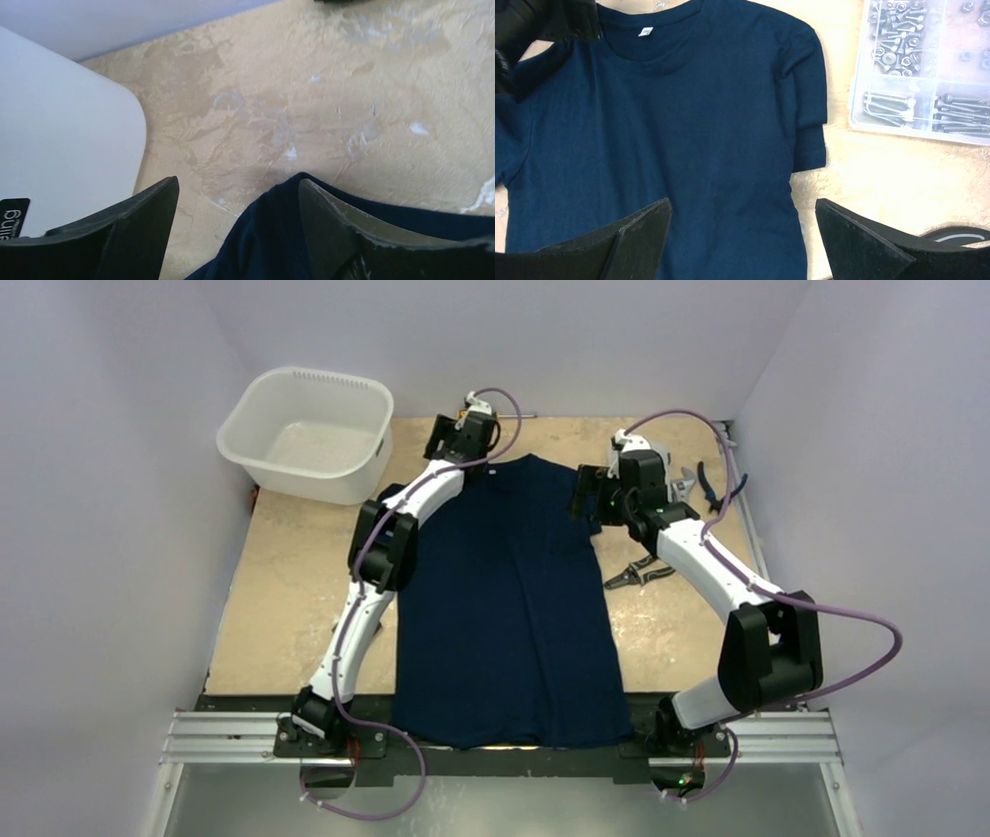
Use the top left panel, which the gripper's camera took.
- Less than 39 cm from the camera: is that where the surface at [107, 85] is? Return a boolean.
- True
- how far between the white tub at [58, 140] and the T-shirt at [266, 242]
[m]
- 0.158 m.
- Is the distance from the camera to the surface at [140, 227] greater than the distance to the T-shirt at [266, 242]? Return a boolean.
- False
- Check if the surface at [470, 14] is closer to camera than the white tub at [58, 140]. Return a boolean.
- True
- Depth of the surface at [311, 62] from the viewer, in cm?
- 17.8 cm.
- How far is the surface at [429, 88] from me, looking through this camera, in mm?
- 141 mm.
